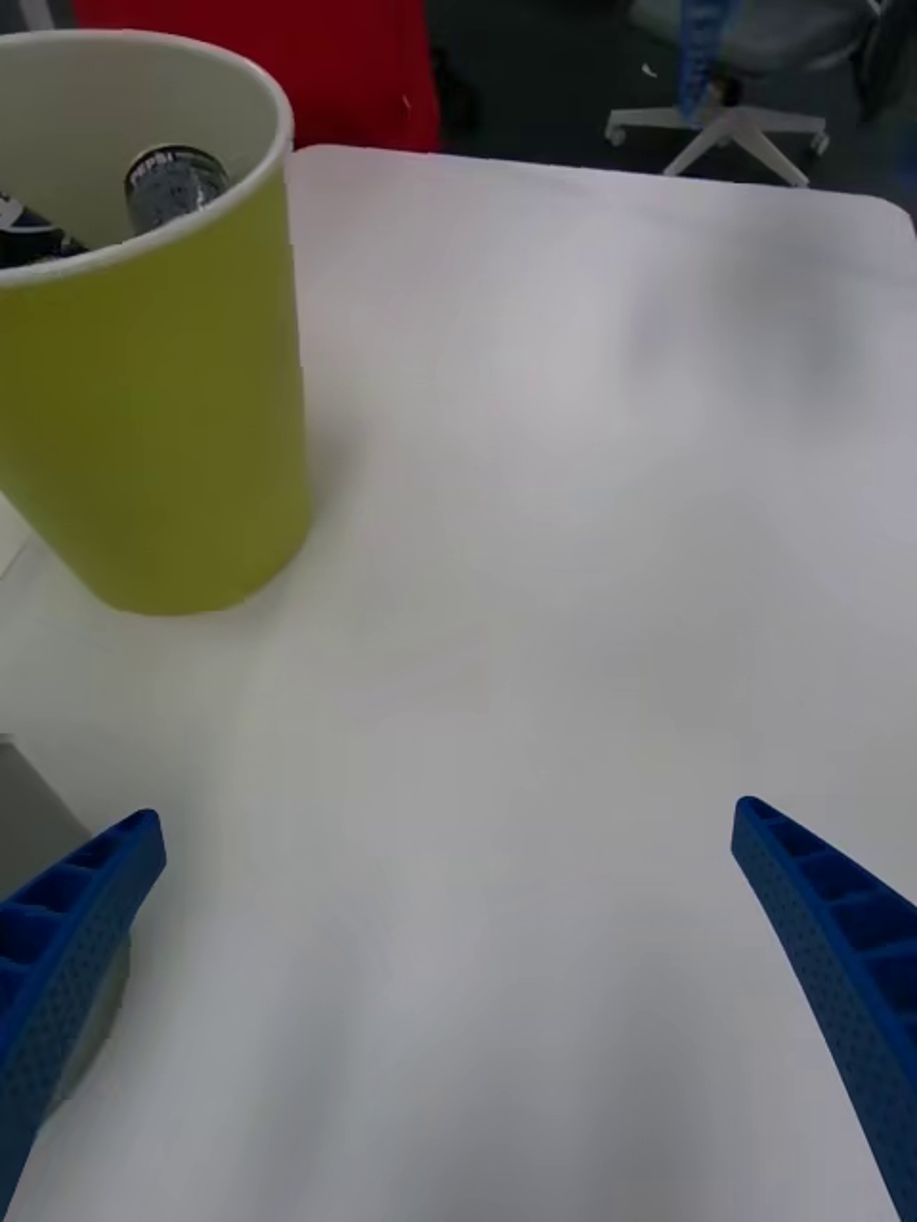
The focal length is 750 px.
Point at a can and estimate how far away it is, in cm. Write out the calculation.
Position in the image: (161, 184)
Edge pixels: (127, 200), (216, 160)
Size in the image = sqrt((216 - 127)**2 + (200 - 160)**2) = 98 px
Physical size ~ 4.6 cm
Depth = focal length * physical size / size in the image = 750 * 4.6 / 98 = 35.2 cm
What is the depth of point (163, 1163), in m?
0.299
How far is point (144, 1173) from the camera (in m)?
0.298
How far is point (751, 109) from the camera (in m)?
2.276
